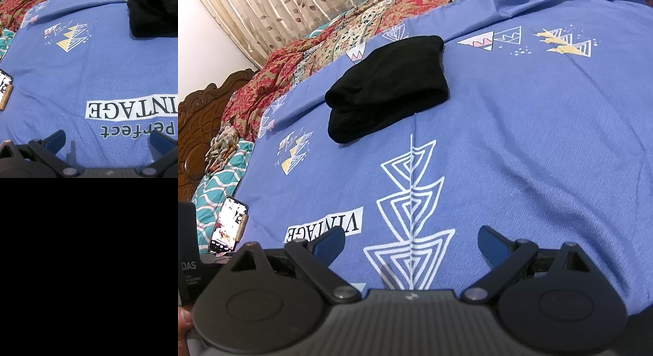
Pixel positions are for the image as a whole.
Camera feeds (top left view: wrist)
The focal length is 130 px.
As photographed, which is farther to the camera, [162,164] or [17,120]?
[17,120]

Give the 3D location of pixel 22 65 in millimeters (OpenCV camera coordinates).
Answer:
(-204, -72, 372)

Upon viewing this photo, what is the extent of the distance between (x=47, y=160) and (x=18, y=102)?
262 millimetres

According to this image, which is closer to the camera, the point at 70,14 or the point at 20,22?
the point at 70,14

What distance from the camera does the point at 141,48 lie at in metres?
0.24

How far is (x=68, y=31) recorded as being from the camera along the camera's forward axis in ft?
1.24

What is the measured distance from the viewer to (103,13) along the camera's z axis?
1.268ft

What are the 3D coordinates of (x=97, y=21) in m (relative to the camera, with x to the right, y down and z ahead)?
(0.020, -0.202, 0.364)

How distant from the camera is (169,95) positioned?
16.8 centimetres

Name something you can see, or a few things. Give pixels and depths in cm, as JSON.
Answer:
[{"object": "blue bedsheet", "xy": [106, 70], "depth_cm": 23.9}]

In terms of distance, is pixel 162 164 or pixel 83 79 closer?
pixel 162 164

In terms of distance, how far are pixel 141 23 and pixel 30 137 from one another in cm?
29.3

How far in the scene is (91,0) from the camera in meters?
0.45

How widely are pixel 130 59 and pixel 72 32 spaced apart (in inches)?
8.33

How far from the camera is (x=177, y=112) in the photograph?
149 millimetres

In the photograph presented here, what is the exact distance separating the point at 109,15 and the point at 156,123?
0.34 m

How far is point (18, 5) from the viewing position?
64.3 cm

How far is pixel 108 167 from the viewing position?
0.469 feet
